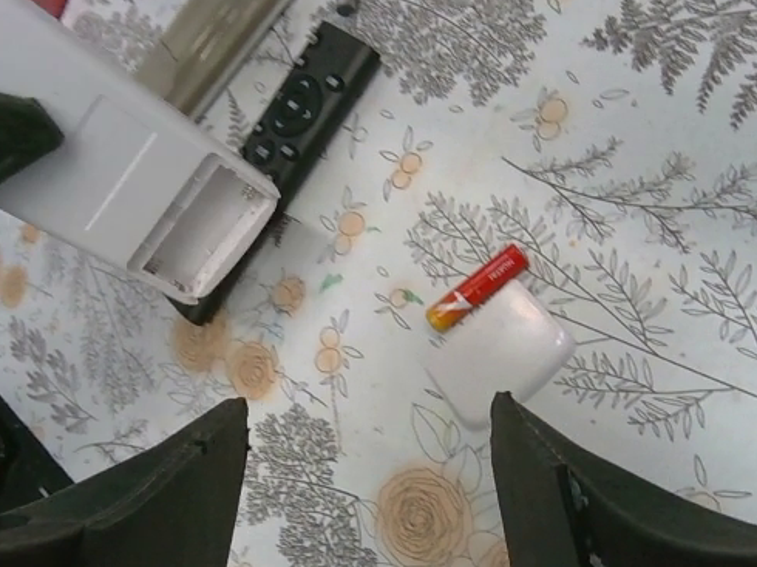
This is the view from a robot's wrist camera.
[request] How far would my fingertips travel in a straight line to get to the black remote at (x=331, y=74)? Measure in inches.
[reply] Looks like 7.0 inches.
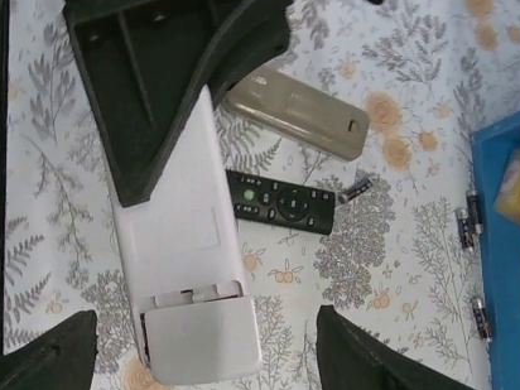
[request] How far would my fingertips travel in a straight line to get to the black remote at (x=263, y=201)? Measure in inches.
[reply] Looks like 11.0 inches.
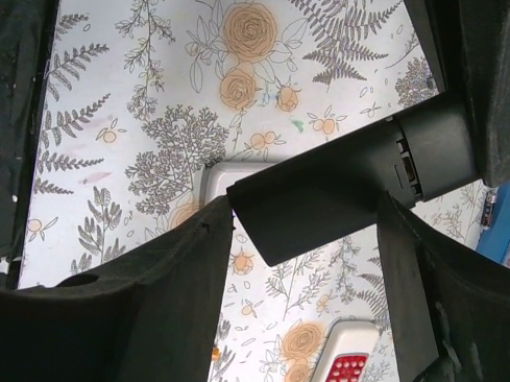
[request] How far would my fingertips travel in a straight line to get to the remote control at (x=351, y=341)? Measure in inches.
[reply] Looks like 12.1 inches.
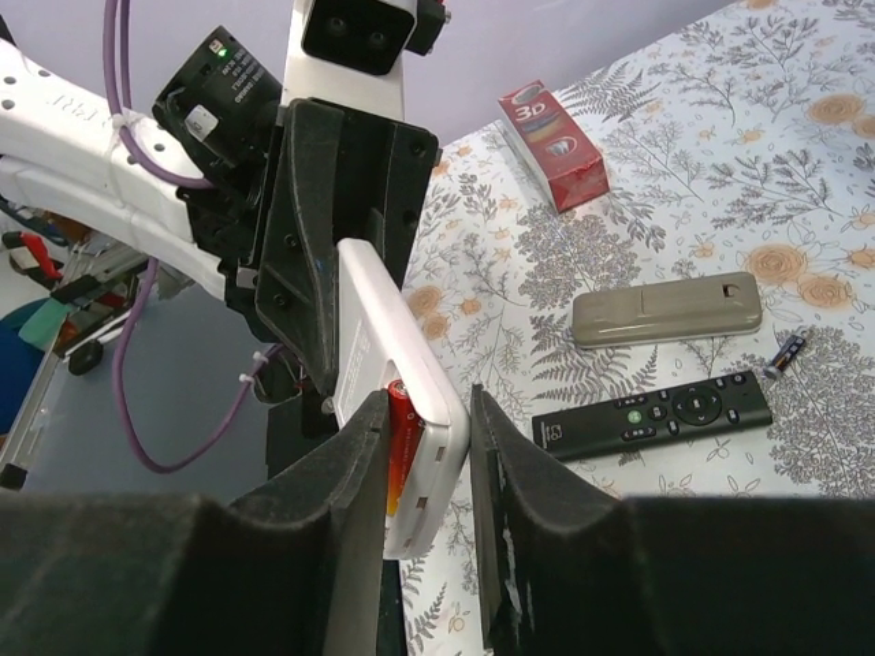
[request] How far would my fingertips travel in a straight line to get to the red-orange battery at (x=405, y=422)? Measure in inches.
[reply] Looks like 0.4 inches.
